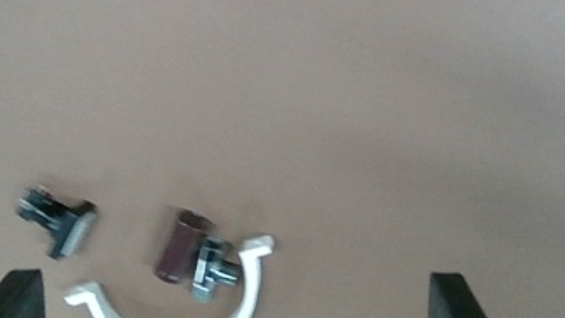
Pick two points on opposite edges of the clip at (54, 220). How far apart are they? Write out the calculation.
Physical size ≈ 7.0 cm
Endpoints: (18, 200), (84, 237)
Size in pixels = √((84 − 18)² + (237 − 200)²) = 76 px
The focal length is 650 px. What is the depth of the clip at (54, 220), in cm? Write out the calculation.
Distance from the camera = focal length × physical size ÷ size in pixels = 650 × 7.0 ÷ 76 = 59.9 cm
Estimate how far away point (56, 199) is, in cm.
61.1
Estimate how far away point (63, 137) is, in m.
0.600
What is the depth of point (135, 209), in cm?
60.9
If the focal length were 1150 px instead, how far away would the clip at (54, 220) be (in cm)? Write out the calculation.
Distance from the camera = focal length × physical size ÷ size in pixels = 1150 × 7.0 ÷ 76 = 105.9 cm
